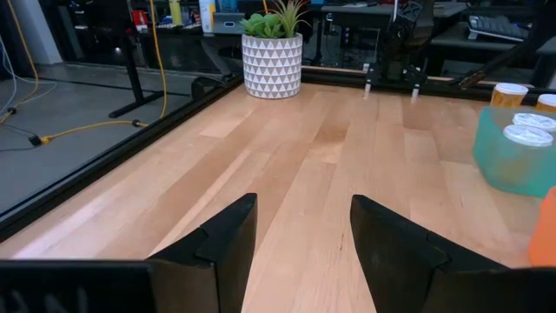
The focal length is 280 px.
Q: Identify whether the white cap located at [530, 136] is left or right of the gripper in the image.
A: Should be right.
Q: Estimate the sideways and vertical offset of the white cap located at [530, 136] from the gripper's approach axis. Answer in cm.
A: The gripper should go 27.7 centimeters right and 2.9 centimeters down.
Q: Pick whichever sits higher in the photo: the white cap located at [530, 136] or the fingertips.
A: The white cap located at [530, 136] is higher in the photo.
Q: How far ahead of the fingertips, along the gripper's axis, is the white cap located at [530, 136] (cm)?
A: 21.5 centimeters from the fingertips.
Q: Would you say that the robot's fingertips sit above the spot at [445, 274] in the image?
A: Yes.
